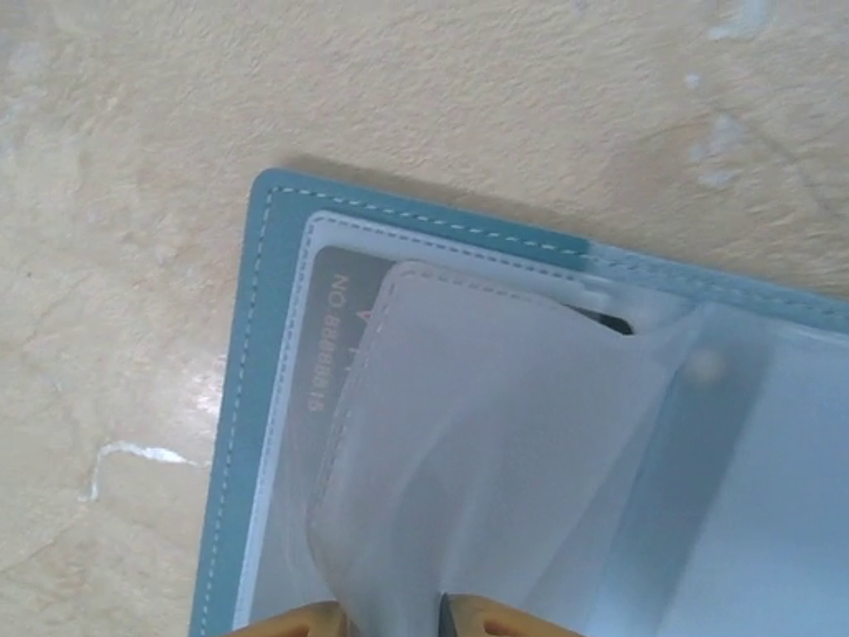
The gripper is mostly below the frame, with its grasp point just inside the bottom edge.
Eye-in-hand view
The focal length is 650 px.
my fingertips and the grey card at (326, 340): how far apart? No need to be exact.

Roughly 5 cm.

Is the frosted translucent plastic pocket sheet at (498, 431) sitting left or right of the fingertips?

Right.

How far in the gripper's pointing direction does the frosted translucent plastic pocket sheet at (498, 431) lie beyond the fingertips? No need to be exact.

Roughly 3 cm.

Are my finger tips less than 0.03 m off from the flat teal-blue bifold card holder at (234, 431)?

Nope.

